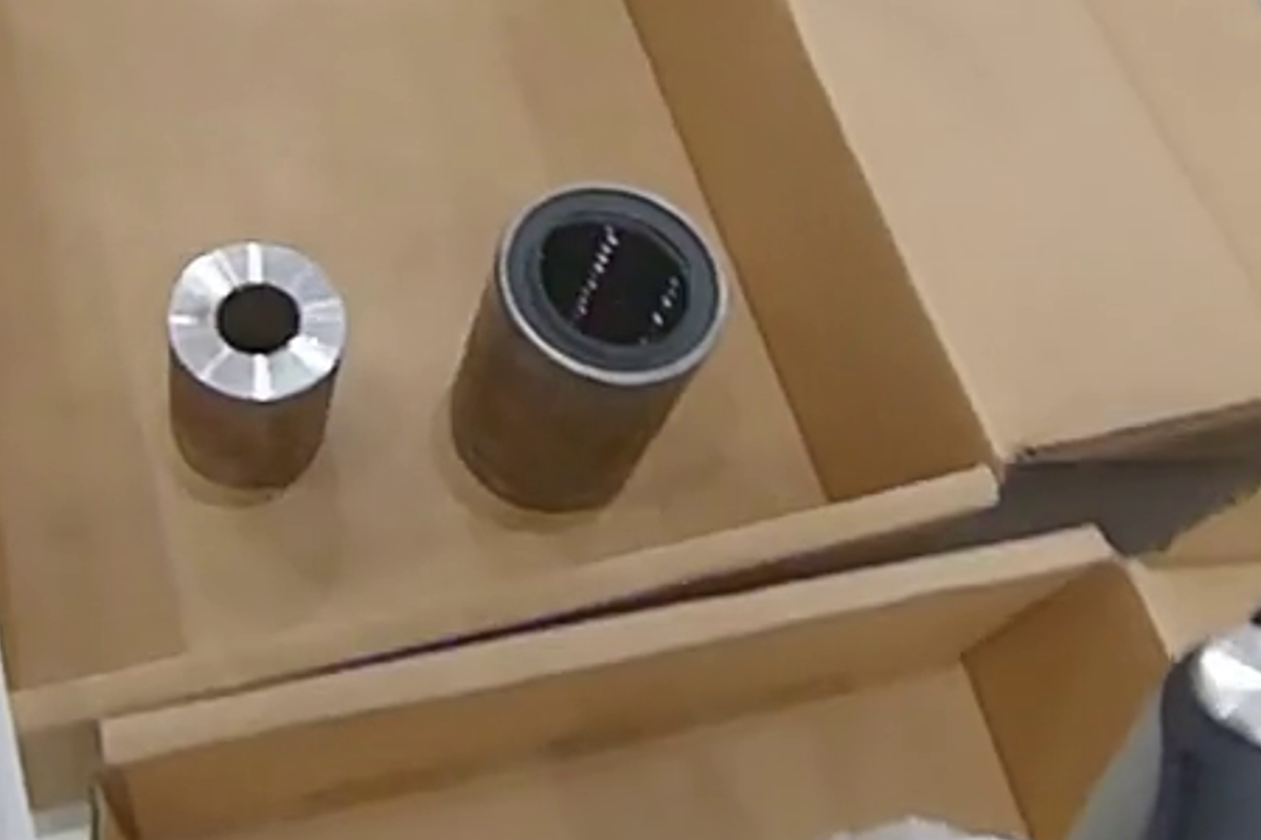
Before the grasp: does the dark sleeve fit within a 8.9 cm grip aperture?

Yes

Before the grasp: does the bushing fit within a 1.6 cm grip aperture?

No

The bushing, length end to end?

Approximately 5.9 cm.

Looking at this picture, how long is the dark sleeve?

Maybe 8.3 cm.

